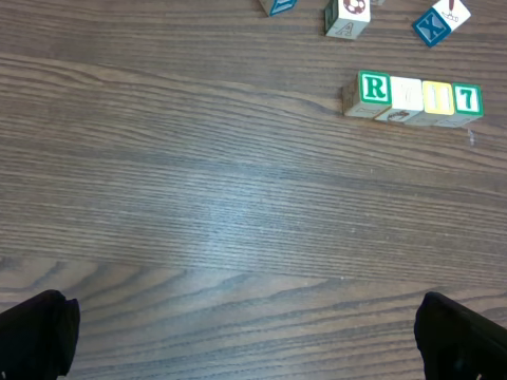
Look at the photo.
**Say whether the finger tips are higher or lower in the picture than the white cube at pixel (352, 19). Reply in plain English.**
In the picture, the finger tips appear lower than the white cube at pixel (352, 19).

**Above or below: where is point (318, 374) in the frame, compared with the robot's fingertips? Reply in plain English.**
In the frame, point (318, 374) is below the robot's fingertips.

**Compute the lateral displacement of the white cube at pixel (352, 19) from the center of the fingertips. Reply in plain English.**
The left/right gap between the gripper fingers and the white cube at pixel (352, 19) measures 10.4 cm to the right.

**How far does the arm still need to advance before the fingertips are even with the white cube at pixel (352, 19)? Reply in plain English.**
The forward offset of the white cube at pixel (352, 19) from the gripper's fingertips along the gripper's axis is 26.8 cm.

